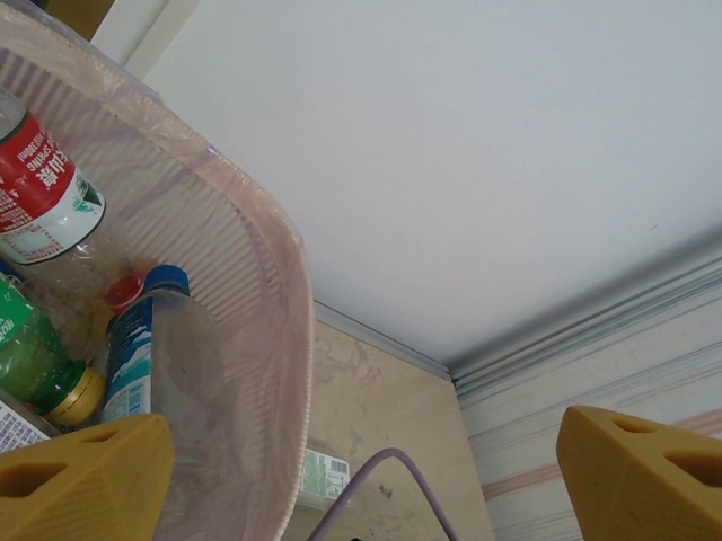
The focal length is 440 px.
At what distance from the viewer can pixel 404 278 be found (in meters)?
0.87

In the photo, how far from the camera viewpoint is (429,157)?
663mm

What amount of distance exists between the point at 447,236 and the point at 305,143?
31.8 centimetres

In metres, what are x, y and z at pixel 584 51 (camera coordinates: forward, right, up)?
(0.566, 0.297, 0.282)

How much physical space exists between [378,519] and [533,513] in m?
0.42

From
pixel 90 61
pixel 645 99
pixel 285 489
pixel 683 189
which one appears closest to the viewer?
pixel 285 489

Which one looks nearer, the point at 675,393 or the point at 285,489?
the point at 285,489

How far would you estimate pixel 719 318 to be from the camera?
0.80m

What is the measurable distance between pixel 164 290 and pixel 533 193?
0.64m

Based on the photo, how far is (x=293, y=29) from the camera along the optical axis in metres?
0.51

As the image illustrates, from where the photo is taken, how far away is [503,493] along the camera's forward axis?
93.0 cm

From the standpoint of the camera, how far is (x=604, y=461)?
0.08 meters

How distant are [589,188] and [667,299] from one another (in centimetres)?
32.1

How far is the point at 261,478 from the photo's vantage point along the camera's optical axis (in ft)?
0.68

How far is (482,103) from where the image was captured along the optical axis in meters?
0.60

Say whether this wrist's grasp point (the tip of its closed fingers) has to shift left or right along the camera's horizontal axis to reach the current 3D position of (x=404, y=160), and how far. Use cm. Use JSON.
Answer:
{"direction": "right", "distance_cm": 7.1}

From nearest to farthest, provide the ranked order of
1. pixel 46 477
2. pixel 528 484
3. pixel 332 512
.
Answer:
pixel 46 477 → pixel 332 512 → pixel 528 484

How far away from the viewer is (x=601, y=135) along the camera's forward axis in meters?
0.67

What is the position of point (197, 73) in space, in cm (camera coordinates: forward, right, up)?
(53.3, -19.3, 23.7)

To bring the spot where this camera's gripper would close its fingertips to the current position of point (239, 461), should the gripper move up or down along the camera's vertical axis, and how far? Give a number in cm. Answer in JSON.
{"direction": "down", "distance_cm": 6.5}

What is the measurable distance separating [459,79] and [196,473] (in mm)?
542

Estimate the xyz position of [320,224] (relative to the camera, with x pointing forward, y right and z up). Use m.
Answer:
(0.741, -0.060, 0.072)

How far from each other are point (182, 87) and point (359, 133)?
23.6 centimetres

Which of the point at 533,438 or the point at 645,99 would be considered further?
the point at 533,438

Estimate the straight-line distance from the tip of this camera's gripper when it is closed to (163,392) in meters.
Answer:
0.17

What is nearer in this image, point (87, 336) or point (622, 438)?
point (622, 438)

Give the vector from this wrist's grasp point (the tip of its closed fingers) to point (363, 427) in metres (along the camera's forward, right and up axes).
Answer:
(0.627, 0.011, -0.229)
